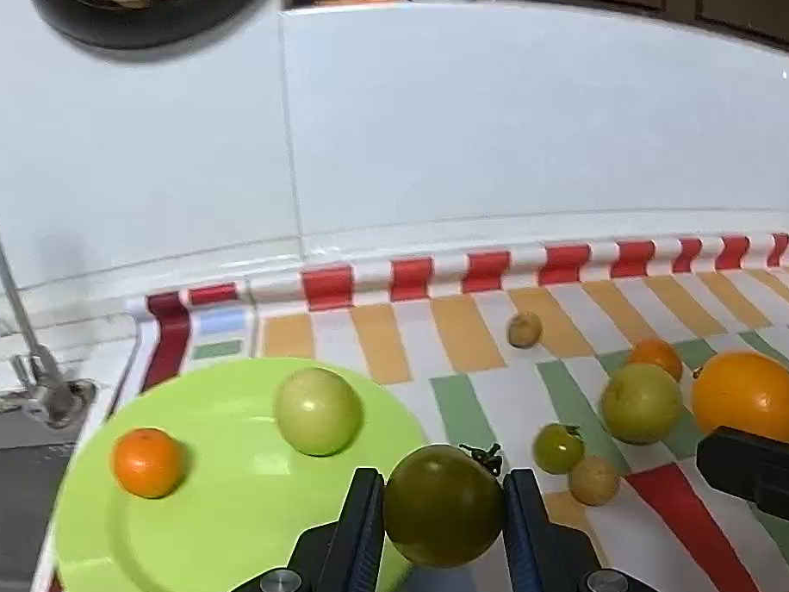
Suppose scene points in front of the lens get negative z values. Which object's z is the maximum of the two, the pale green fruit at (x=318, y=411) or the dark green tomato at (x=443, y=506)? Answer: The dark green tomato.
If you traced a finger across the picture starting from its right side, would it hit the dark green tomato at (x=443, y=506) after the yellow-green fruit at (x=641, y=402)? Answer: Yes.
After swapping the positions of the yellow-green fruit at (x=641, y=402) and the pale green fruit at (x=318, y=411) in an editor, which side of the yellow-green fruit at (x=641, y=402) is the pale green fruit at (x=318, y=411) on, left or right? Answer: Right.
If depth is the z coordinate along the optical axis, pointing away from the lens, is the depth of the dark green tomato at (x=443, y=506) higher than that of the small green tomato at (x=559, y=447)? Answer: No.
